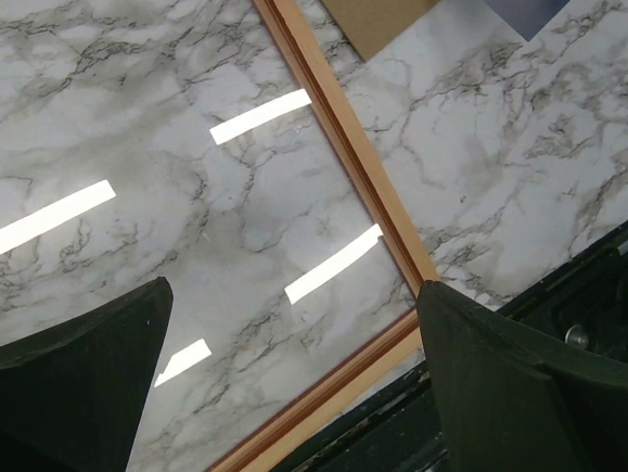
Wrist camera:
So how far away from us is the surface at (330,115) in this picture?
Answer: 12.3 in
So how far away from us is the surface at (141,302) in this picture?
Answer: 4.9 in
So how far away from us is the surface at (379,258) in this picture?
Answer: 13.4 in
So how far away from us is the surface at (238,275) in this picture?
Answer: 11.8 in
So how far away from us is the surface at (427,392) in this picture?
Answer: 14.3 in
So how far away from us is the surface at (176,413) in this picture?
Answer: 11.4 in
